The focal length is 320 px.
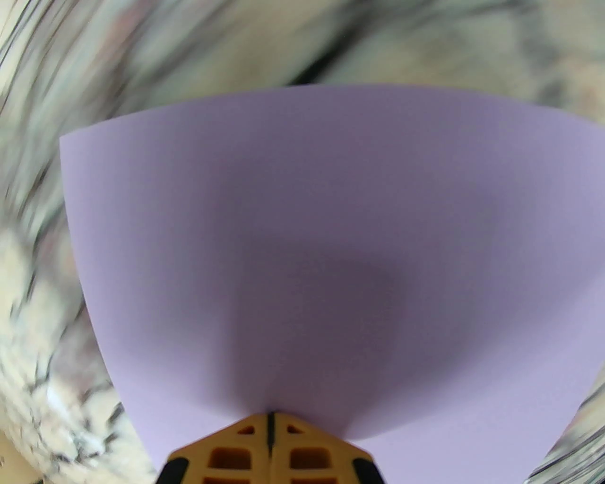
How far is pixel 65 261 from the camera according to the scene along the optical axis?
0.323ft

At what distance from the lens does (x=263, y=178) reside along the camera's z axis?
70 millimetres

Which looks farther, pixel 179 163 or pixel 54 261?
pixel 54 261

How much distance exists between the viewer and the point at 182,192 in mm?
77

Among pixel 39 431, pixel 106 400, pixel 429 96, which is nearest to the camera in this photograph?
pixel 429 96

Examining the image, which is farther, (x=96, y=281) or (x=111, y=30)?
(x=96, y=281)

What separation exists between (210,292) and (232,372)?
27 mm

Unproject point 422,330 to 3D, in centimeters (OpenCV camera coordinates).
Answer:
(3.7, 2.1, 7.0)

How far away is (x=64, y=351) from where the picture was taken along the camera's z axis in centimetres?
11.9

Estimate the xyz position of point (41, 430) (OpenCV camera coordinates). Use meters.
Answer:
(-0.225, 0.179, 0.195)

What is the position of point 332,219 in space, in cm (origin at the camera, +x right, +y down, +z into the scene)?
(1.3, -0.6, 6.9)

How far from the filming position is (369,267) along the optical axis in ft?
0.229

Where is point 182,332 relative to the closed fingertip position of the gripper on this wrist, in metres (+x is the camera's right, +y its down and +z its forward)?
(-0.030, -0.023, 0.000)

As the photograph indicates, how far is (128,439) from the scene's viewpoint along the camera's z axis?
0.420ft

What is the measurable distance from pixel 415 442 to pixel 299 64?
0.114m

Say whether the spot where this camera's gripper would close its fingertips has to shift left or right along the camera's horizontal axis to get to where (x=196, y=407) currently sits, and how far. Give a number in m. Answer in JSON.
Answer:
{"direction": "left", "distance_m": 0.030}

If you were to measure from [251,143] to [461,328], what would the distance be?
0.223 feet

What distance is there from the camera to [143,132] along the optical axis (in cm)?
7.5

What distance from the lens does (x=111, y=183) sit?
0.269 feet

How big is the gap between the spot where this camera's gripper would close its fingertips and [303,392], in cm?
1.0

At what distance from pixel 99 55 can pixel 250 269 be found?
8.0 cm

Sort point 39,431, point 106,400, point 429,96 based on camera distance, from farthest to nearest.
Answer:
point 39,431 > point 106,400 > point 429,96

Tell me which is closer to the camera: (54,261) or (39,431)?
(54,261)

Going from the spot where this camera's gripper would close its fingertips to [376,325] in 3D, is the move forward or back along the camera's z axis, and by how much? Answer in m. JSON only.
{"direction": "back", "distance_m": 0.017}

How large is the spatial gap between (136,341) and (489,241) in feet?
0.357

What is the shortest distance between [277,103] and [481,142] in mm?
46

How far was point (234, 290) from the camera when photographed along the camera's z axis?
81 millimetres
